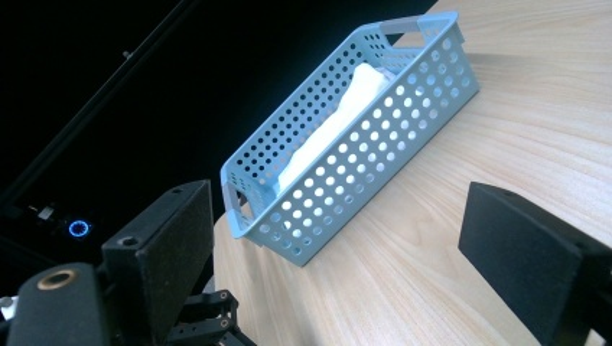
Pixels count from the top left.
> Give the depth of the basket near [347, 137] relative to the camera. Answer 'unknown' if you can't see it.
0.290 m
> Tell me the distance from the viewpoint to the point at [243, 192].
0.430 m
> The point at [172, 153] to the point at [449, 329], how far?
1.048 m
